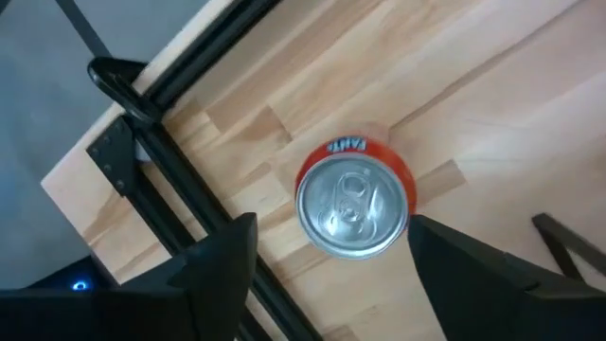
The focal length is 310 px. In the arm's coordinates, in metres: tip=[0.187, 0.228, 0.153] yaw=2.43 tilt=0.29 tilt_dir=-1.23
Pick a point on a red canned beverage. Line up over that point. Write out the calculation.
Red canned beverage: at (355, 199)
Going straight down, the gripper lands at: (356, 180)
Offset right in the image ≈ 0.000 m
Offset up in the image ≈ -0.012 m
Image right, in the arm's axes = (cos(yaw), sin(yaw)) = (cos(2.43), sin(2.43)) = (-0.757, 0.653)
Image up, in the arm's axes = (-sin(yaw), cos(yaw)) = (-0.653, -0.757)
Move = offset right * image right + offset up * image up = 0.000 * (-0.757, 0.653) + (-0.012) * (-0.653, -0.757) = (0.008, 0.009) m
New position = tip + move = (0.187, 0.228) + (0.008, 0.009) = (0.195, 0.237) m
Distance to move = sqrt(0.008^2 + 0.009^2) = 0.012 m
Lined up before moving (within 0.02 m)? 0.012 < 0.02, so yes
